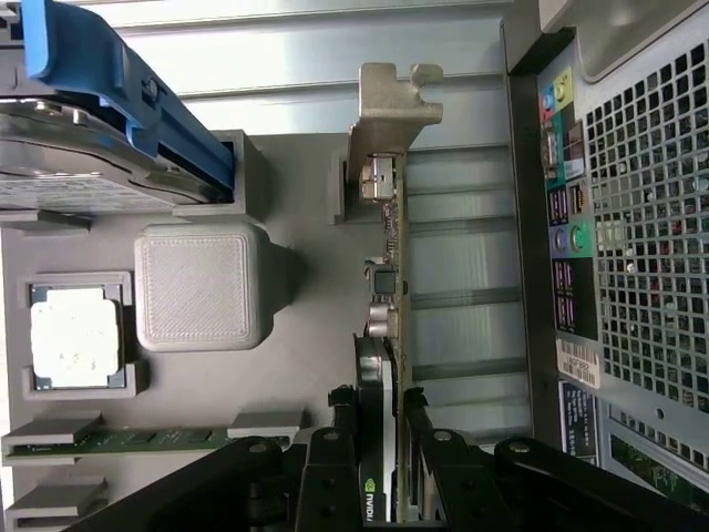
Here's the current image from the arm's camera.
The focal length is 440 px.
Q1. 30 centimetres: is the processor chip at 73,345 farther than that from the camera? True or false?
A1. False.

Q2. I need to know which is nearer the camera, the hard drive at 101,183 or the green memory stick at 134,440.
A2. The hard drive.

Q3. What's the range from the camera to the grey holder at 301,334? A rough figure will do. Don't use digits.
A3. Twenty-four centimetres.

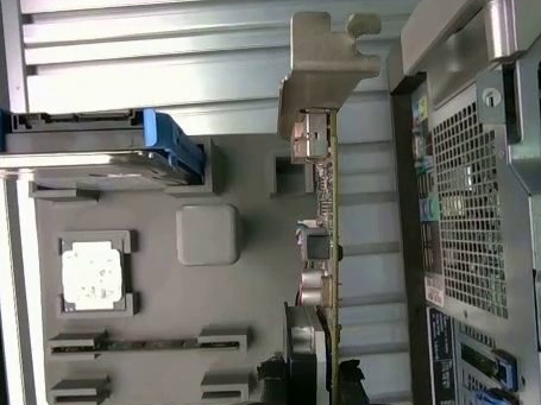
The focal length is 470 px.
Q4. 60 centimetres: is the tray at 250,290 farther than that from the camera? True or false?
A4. False.

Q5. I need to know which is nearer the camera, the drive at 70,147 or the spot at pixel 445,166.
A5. The drive at 70,147.

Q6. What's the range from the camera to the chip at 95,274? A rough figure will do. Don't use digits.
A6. Thirty-four centimetres.

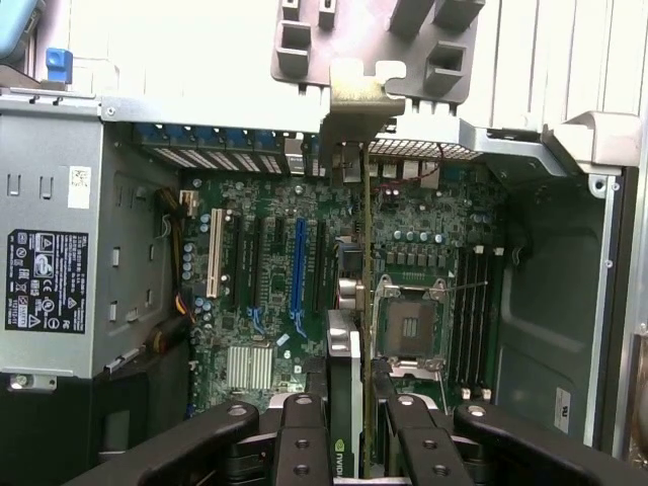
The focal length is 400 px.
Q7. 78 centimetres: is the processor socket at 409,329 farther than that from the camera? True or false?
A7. False.

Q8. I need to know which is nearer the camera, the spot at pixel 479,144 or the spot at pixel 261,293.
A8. The spot at pixel 479,144.

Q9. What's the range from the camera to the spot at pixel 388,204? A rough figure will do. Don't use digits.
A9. Forty centimetres.

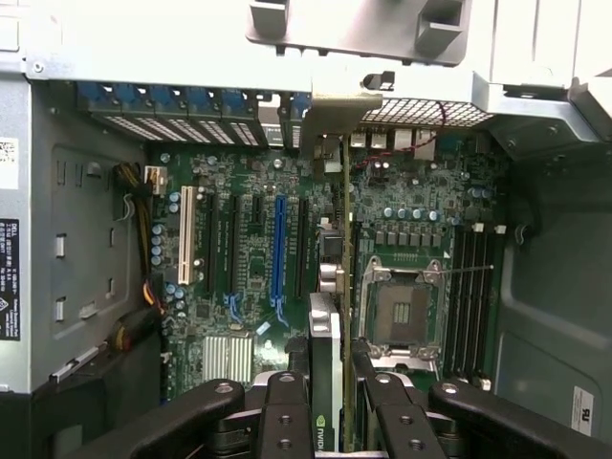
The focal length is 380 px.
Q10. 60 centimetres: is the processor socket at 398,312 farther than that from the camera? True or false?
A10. False.

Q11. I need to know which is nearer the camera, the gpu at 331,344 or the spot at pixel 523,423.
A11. The spot at pixel 523,423.

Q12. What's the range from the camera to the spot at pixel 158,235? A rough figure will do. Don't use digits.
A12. Thirty-three centimetres.

